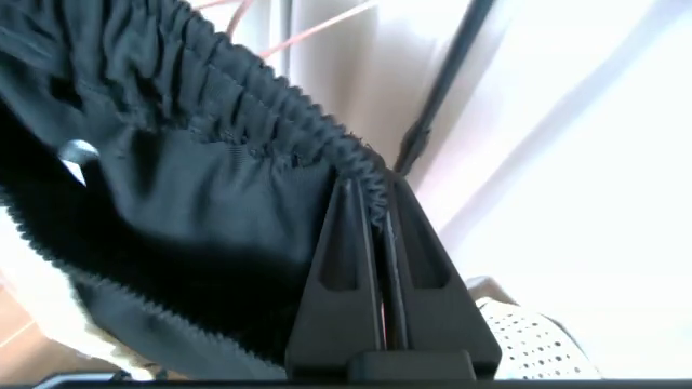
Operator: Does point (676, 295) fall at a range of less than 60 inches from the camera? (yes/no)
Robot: Yes
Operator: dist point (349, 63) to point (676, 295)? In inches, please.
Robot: 30.9 inches
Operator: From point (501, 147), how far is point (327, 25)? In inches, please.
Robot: 17.1 inches
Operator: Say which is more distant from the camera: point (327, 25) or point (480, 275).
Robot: Point (480, 275)
